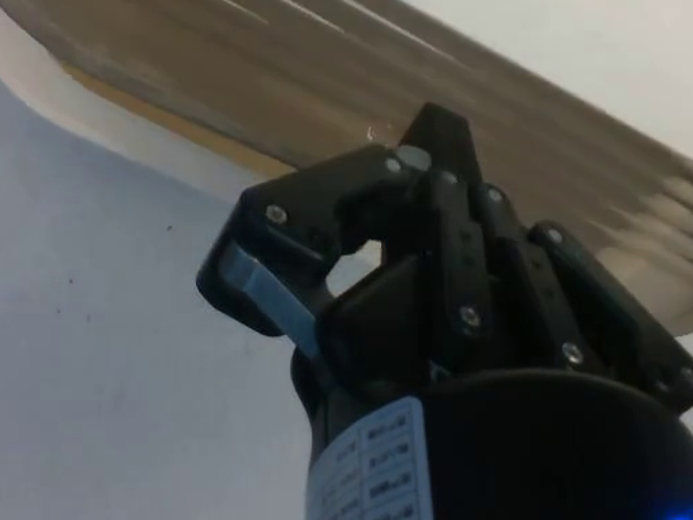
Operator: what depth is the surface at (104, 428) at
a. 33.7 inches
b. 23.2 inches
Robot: b
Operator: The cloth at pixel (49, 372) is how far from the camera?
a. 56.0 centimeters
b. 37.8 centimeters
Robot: a
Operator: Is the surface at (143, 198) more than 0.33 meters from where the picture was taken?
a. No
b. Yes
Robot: b
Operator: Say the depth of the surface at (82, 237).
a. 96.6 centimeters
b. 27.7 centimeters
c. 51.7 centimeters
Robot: c
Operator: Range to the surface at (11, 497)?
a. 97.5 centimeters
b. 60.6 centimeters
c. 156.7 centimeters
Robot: b
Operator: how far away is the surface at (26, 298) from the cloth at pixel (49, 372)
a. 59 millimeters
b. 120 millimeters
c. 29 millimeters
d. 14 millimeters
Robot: a
